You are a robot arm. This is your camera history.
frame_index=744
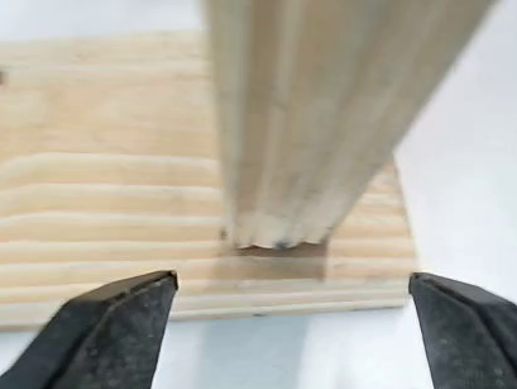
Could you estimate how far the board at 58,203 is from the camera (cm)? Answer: 15.3
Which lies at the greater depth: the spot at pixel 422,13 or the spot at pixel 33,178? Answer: spot at pixel 33,178
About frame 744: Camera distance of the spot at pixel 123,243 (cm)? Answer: 14.3
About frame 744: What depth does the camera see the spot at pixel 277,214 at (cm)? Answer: 11.2
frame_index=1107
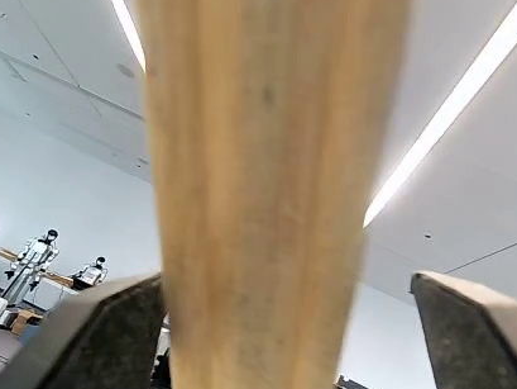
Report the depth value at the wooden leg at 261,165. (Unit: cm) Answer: 6.8
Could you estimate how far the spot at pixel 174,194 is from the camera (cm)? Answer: 7.6
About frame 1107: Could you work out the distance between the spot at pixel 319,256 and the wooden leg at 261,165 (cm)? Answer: 2.2
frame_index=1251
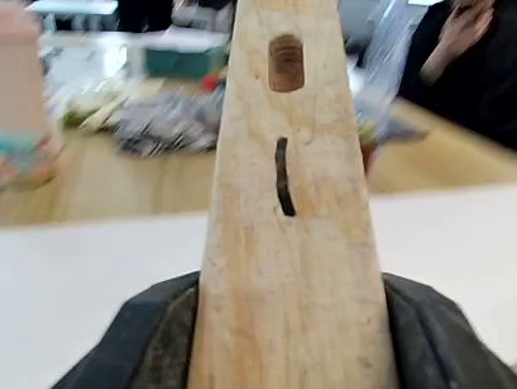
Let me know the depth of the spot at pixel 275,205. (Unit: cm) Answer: 9.5
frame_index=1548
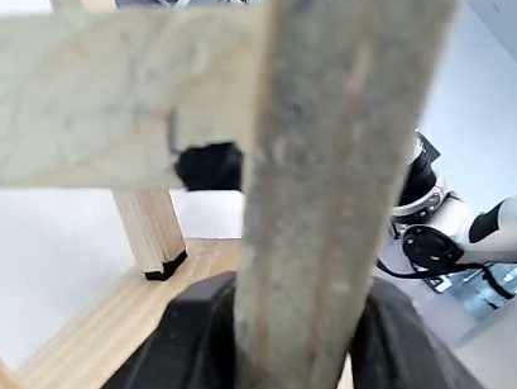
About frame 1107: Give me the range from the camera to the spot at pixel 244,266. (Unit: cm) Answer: 7.6
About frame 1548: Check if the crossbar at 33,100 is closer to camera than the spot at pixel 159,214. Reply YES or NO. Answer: YES.
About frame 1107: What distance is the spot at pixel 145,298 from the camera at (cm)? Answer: 8.0
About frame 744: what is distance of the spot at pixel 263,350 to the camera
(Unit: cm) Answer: 14.0
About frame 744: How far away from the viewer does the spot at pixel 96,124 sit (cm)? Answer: 17.3
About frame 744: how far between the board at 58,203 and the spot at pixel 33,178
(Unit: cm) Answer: 1.7
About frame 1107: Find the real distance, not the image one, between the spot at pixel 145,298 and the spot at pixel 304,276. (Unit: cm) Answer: 3.4
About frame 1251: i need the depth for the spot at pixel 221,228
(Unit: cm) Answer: 9.4
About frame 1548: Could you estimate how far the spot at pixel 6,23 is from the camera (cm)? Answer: 7.0
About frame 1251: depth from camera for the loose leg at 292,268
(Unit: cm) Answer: 8.6
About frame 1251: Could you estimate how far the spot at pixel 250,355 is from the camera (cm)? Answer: 7.6
